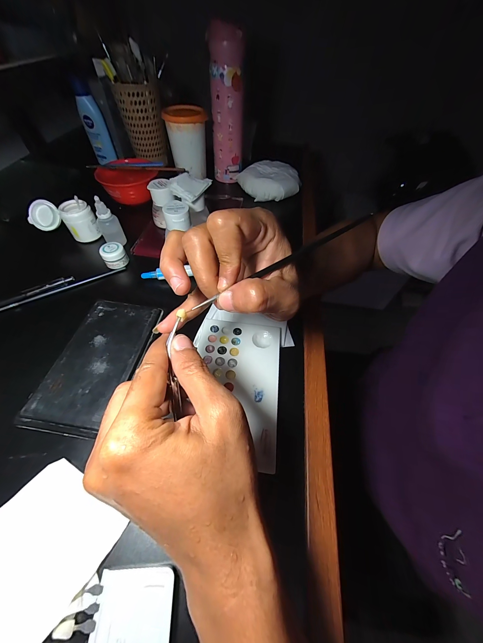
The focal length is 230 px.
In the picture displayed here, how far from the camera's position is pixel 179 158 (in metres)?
0.445

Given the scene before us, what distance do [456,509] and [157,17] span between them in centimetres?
124.2

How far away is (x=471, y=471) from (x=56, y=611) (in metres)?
0.332

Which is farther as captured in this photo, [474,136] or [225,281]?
[474,136]

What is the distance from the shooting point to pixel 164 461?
112mm

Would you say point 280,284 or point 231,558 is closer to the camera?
point 231,558

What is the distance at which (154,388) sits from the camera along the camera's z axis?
13.6 cm

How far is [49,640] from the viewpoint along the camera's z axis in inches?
5.68

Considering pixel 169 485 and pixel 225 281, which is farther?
pixel 225 281

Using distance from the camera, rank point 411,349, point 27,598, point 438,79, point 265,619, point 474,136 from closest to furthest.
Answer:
point 265,619, point 27,598, point 411,349, point 438,79, point 474,136

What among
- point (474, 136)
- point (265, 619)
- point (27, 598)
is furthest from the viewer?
point (474, 136)

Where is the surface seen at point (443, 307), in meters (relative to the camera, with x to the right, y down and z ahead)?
(0.227, -0.016, 0.264)

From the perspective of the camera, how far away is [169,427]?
0.404ft

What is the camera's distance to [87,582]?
162 mm

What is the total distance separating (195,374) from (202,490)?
0.060 m

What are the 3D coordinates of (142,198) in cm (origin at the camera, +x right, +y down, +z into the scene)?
(-18.1, -22.6, 43.1)

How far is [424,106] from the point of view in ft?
2.135

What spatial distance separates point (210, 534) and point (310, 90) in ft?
2.451

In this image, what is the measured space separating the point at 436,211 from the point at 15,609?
1.645 ft

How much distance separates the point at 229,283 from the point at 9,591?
255mm

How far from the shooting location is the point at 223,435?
0.411 feet

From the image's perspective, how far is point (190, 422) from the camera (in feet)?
0.440

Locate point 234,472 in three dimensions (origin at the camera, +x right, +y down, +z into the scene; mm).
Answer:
(-4, 79, 122)
